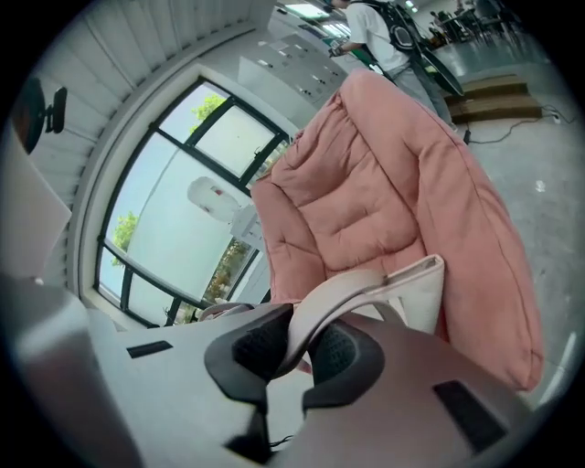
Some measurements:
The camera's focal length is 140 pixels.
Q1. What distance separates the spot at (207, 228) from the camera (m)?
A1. 1.666 meters

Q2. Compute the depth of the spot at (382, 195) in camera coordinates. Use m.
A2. 0.358 meters

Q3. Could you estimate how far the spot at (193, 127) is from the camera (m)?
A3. 1.305 meters

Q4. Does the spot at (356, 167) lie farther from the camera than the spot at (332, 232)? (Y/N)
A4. N

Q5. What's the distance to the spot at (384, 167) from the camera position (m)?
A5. 0.324 meters

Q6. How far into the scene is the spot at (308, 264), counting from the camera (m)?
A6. 0.522 meters

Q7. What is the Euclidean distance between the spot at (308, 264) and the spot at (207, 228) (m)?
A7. 1.704 meters

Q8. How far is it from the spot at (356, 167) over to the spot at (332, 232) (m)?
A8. 0.245 meters

